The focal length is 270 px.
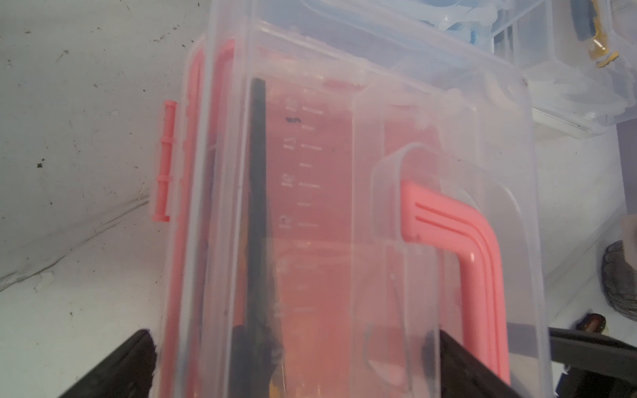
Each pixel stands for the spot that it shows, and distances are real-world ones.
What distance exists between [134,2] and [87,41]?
0.135ft

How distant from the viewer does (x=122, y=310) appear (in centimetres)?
15.1

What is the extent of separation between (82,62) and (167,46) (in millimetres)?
52

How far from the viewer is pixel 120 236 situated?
0.154 metres

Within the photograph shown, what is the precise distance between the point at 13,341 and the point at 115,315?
4.6 centimetres

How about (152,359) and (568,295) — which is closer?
(152,359)

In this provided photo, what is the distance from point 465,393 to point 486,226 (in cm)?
5.8

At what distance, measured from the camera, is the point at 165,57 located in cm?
17.5

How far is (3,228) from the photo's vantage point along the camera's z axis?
5.11 inches

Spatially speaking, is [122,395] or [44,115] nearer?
[122,395]

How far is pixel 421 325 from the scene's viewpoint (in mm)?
130

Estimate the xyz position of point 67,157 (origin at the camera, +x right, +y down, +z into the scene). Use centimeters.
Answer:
(-14.9, -2.3, 14.5)

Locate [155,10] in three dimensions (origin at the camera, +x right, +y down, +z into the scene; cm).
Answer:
(-11.4, -12.4, 17.5)

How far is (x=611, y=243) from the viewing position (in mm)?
428

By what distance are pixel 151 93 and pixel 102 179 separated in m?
0.061

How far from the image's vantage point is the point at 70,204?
14.4 cm

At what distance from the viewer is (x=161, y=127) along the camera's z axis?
16.9 cm

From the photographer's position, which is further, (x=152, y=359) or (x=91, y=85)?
(x=91, y=85)

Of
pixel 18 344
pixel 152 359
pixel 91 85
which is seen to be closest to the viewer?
pixel 152 359

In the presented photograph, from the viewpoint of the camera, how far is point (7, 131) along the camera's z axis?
0.134m

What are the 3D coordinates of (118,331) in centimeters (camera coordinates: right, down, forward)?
(-11.9, 7.4, 14.9)

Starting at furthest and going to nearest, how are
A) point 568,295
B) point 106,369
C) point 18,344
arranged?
point 568,295
point 18,344
point 106,369

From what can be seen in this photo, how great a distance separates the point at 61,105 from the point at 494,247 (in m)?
0.237
